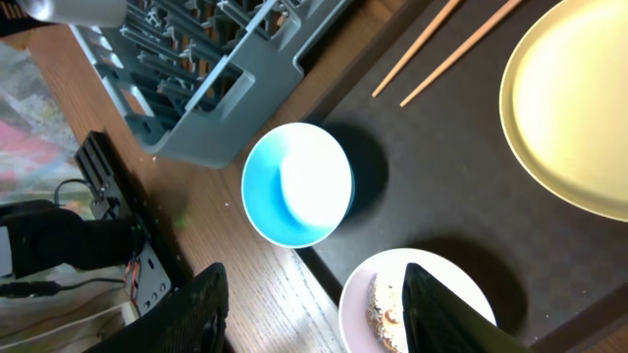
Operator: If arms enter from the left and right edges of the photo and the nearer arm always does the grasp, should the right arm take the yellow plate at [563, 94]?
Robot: Yes.
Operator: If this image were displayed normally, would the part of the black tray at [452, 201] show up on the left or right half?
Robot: Right.
